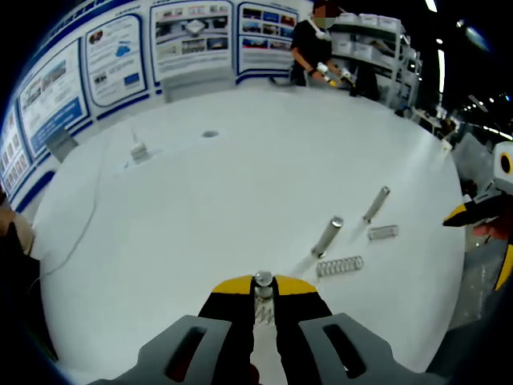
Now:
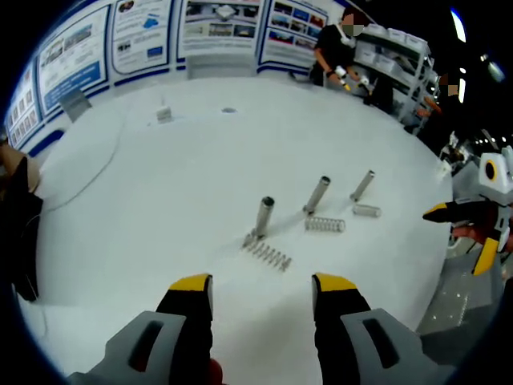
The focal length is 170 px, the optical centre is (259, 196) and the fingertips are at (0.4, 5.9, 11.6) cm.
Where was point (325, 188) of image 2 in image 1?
[336, 230]
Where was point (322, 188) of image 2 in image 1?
[333, 231]
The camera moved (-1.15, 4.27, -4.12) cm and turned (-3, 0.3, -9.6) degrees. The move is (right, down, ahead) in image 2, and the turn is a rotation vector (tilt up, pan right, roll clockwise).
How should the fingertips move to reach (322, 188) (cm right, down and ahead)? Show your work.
Same point in image 1: (333, 231)
Lens distortion: too large to triangulate
Depth by eye ≈ 17.8 cm
Right of the camera ≈ 7.0 cm
Down from the camera ≈ -0.9 cm
From the fingertips = (right, down, depth) - fingertips = (7.0, -0.9, 17.8) - (0.4, 5.9, 11.6) = (6.6, -6.8, 6.2) cm
Would closing now pinch that exact spot? no
